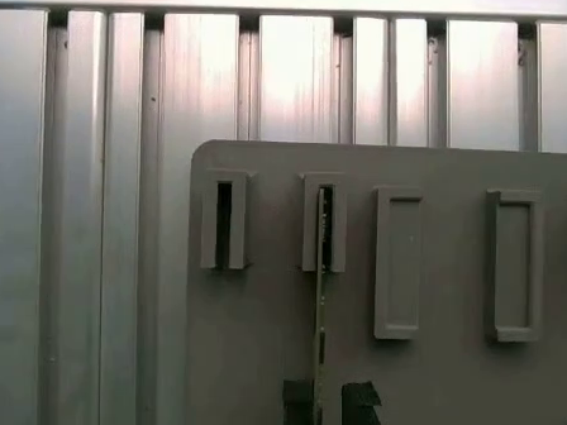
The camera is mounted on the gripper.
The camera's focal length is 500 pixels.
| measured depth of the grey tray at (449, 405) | 19.8 centimeters |
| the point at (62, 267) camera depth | 20.8 centimeters |
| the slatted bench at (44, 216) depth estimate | 20.8 centimeters |
